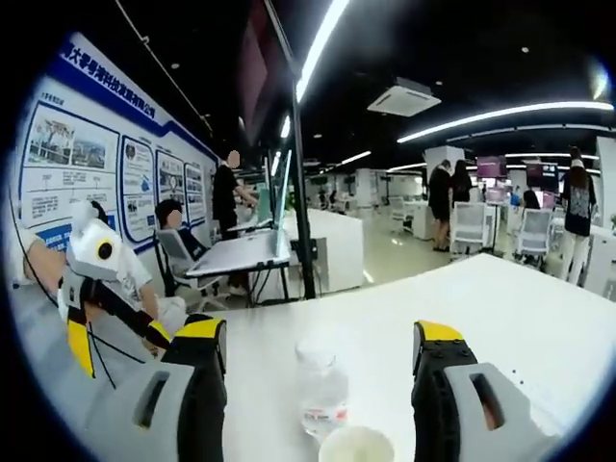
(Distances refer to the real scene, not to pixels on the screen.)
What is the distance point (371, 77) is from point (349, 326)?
3.11 meters

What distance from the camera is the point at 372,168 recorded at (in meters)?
5.13

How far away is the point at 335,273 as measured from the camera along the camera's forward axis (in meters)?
2.08

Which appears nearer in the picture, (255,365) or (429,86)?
(255,365)

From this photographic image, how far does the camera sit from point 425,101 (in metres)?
2.31

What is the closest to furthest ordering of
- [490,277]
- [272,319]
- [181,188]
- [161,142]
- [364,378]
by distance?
[364,378], [272,319], [490,277], [161,142], [181,188]

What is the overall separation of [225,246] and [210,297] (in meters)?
1.45

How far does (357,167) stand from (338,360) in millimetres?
5353

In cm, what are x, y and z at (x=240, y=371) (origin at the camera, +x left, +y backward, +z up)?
(14.0, -29.0, -24.7)

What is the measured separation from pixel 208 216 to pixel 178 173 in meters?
1.69

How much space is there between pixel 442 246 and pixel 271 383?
3449 millimetres

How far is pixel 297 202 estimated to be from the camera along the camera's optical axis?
0.61 m

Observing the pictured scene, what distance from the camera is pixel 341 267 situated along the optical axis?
81.80 inches

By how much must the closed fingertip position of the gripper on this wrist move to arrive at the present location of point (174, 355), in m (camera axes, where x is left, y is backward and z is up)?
(0.075, 0.065, 0.001)

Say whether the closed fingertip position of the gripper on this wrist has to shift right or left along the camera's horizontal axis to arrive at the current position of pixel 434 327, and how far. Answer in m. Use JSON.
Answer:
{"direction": "right", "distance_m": 0.053}

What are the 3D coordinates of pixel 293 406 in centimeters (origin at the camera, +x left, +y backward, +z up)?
(3.5, -22.0, -25.4)

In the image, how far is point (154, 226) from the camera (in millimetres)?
1927

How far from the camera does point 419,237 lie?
3.81m

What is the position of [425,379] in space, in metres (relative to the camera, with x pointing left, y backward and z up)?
(-0.044, -0.057, -0.058)

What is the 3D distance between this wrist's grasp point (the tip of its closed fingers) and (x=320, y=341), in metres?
0.30

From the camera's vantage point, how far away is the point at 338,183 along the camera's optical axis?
16.909ft

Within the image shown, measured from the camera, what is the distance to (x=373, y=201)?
5.23 meters

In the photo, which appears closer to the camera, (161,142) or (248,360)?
(248,360)

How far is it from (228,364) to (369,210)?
520.0 cm

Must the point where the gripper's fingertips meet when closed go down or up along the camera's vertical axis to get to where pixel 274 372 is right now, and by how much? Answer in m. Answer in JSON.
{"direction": "down", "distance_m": 0.187}

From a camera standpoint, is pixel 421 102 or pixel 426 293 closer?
pixel 426 293

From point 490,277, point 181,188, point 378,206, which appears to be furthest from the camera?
point 378,206
